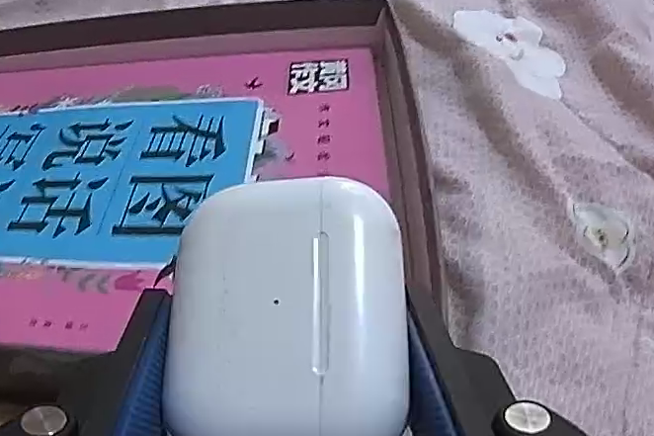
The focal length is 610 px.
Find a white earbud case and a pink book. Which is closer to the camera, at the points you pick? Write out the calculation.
White earbud case: pixel (289, 331), depth ≈ 9.6 cm
Pink book: pixel (136, 168), depth ≈ 26.7 cm
Compare the depths: 9.6 < 26.7
Answer: white earbud case
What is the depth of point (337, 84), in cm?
30.7
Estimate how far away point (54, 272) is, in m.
0.22
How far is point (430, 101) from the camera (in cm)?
29.4
